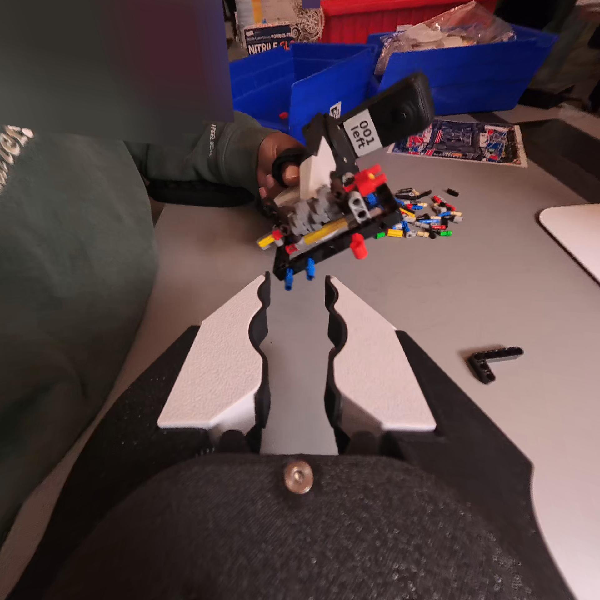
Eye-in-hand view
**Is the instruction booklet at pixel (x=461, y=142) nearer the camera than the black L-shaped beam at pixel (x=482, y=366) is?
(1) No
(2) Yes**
1

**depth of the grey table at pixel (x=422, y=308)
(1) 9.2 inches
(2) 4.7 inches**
1

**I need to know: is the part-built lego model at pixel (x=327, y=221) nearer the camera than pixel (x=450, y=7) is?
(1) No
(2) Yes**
2

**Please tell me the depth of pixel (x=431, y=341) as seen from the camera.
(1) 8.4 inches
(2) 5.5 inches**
1

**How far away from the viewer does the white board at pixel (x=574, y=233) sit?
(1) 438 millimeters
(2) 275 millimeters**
2

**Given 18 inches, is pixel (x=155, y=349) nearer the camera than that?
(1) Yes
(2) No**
1

